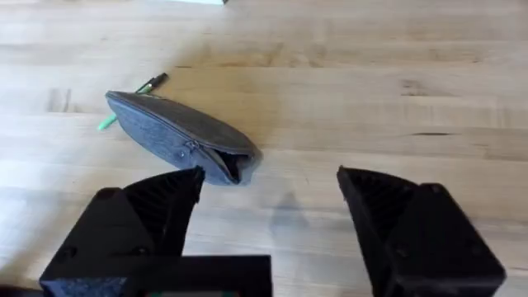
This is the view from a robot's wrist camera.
Measure the bag at (177,136) for me, longest side. [inches] Leave out the unit.
8.9

Not the length, the width: how wide is the bag at (177,136) (inches)? Leave out the unit.
3.5

Tell me the distance from the viewpoint to the bag at (177,136). [inches] Leave out the unit.
15.9

